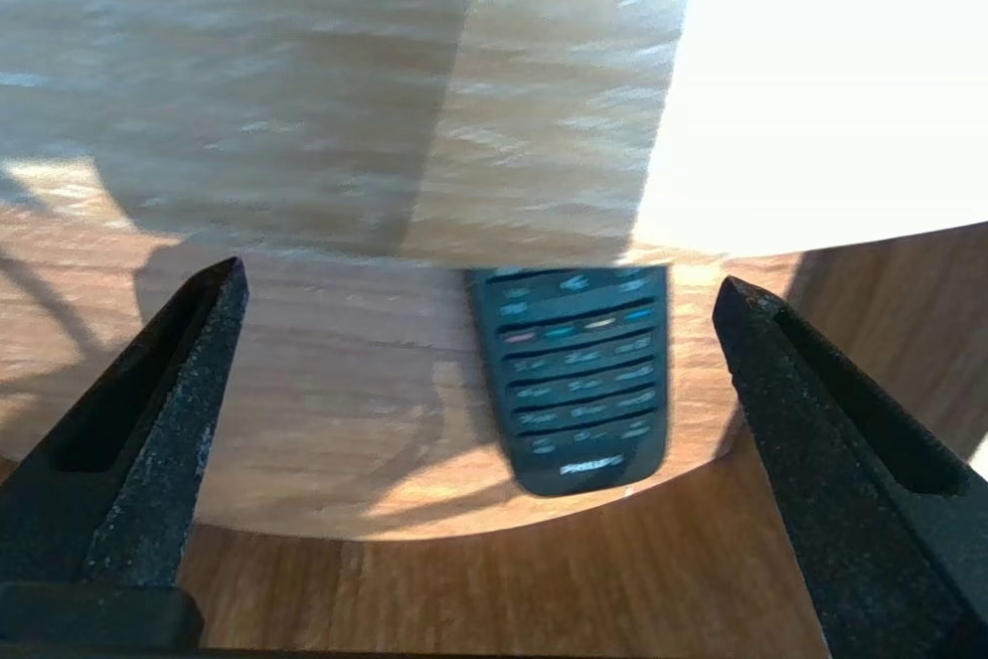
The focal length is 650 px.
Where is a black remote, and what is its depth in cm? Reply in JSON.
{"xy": [571, 322], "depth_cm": 16.1}
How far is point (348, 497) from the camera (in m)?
0.210
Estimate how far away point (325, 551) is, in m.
0.214
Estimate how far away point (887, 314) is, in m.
0.153
